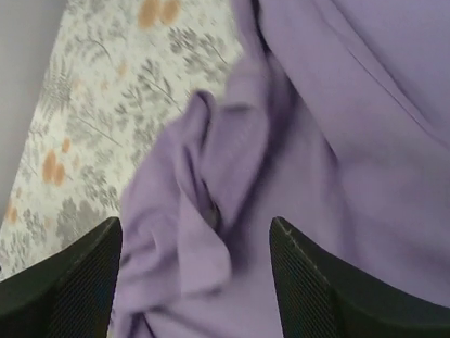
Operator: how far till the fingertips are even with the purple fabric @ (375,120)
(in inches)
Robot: The purple fabric @ (375,120): 3.6 in.
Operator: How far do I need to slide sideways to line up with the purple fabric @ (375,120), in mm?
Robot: 98 mm to the right, roughly.
